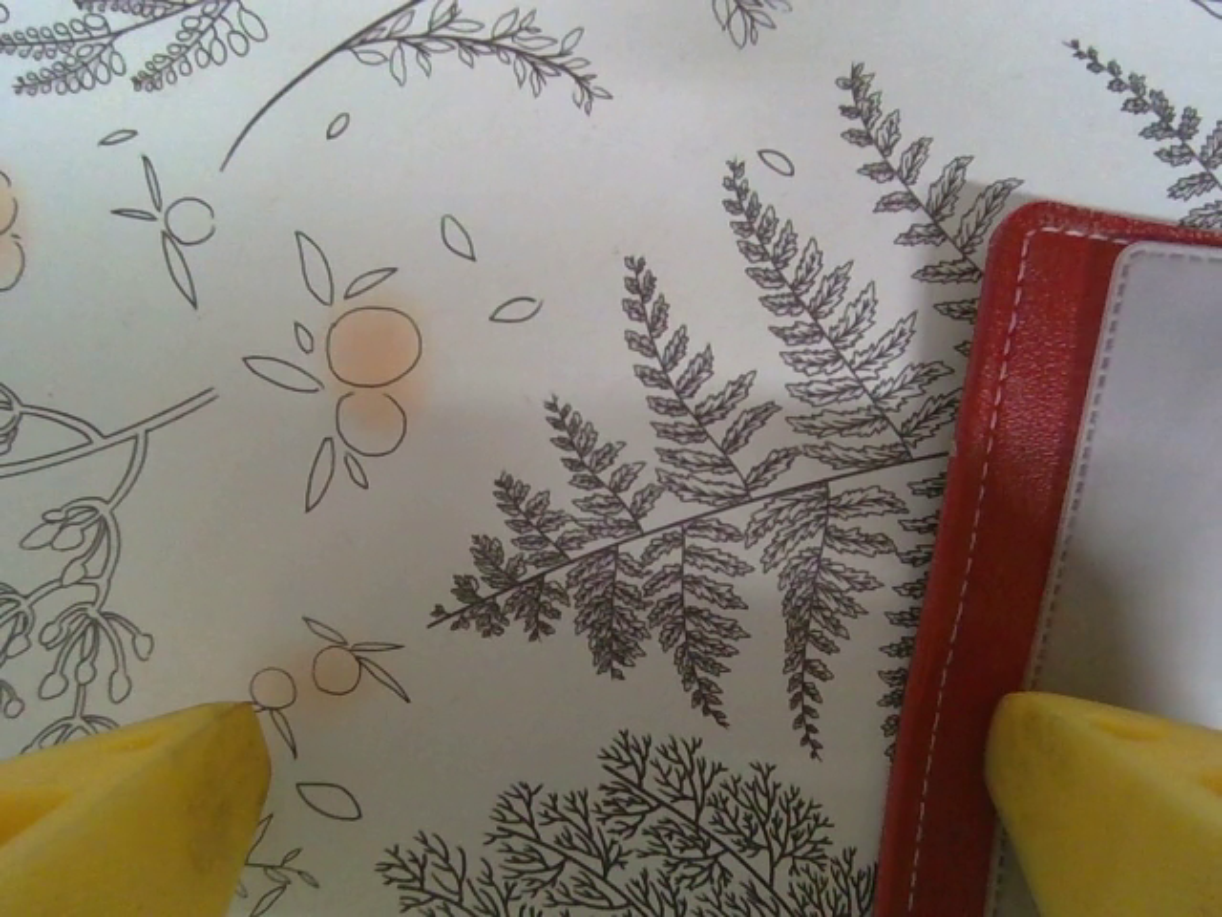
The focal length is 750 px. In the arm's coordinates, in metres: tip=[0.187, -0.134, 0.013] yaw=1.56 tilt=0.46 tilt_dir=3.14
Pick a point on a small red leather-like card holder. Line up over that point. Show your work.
Small red leather-like card holder: pixel (1054, 253)
Where the gripper would land: (631, 721)
Error right in the picture ≈ 0.053 m
Error up in the picture ≈ 0.059 m
Picture right, in the arm's axes = (cos(yaw), sin(yaw)) = (cos(1.56), sin(1.56)) = (0.011, 1.000)
Picture up, in the arm's axes = (-sin(yaw), cos(yaw)) = (-1.000, 0.011)
Move = error right × picture right + error up × picture up = 0.053 × (0.011, 1.000) + 0.059 × (-1.000, 0.011) = (-0.058, 0.054) m
Target = tip + move = (0.187, -0.134) + (-0.058, 0.054) = (0.129, -0.080) m
Length of the move = √((-0.058)² + 0.054²) = 0.079 m
Lined up before moving (within 0.02 m)? 0.079 ≥ 0.02, so no
